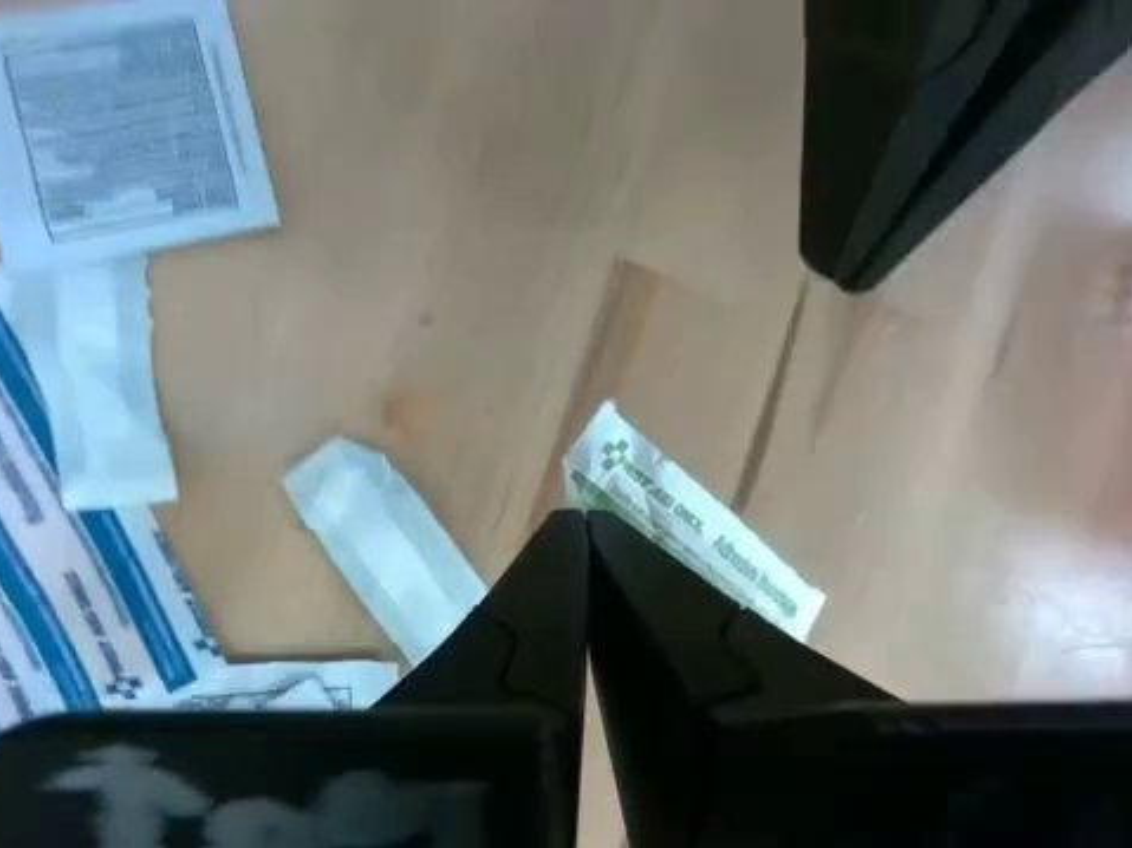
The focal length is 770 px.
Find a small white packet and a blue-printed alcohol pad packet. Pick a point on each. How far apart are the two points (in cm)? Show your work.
Small white packet: at (83, 322), depth ≈ 14.4 cm
Blue-printed alcohol pad packet: at (15, 601), depth ≈ 14.6 cm
Gap in the image plane ≈ 5.5 cm
Depth gap = 14.6 - 14.4 = 0.2 cm
Straight-line distance = sqrt(gap in the image plane^2 + depth gap^2) = sqrt(5.5^2 + 0.2^2) = 5.5 cm
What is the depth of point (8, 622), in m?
0.146
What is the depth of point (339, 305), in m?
0.155
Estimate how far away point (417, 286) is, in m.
0.158
